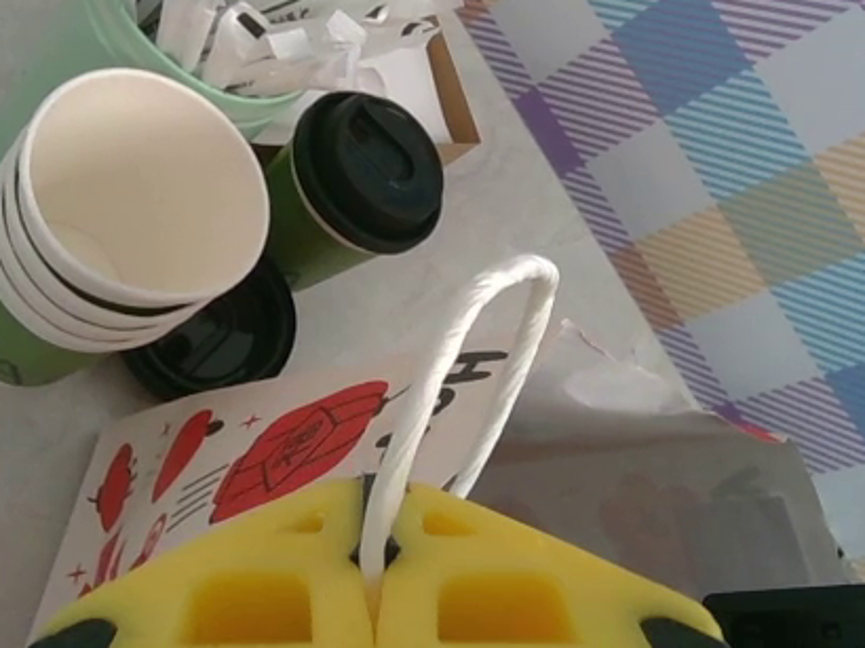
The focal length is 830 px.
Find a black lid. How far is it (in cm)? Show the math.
Position in the image: (366, 161)
Edges: (368, 96), (368, 250)
Size in pixels = 250 − 96 = 154 px
Actual size ≈ 7.8 cm
Depth = focal length × actual size ÷ size in pixels = 830 × 7.8 ÷ 154 = 42.0 cm
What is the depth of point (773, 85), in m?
0.670
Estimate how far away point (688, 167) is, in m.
0.734
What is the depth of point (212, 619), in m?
0.070
